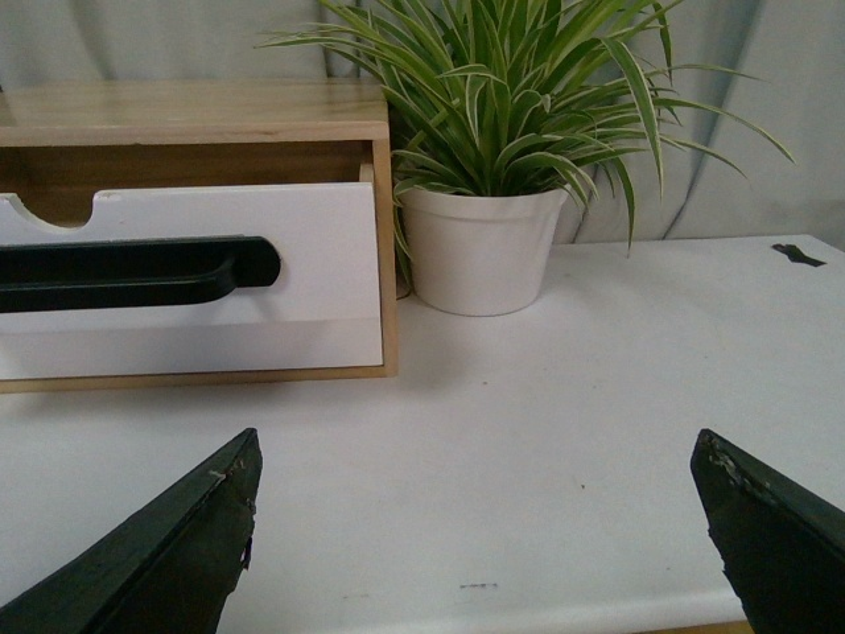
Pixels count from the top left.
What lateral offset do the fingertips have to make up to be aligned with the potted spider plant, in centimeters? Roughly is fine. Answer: Maybe 5 cm to the right.
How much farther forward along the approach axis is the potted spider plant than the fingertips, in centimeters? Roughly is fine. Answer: 39 cm from the fingertips.
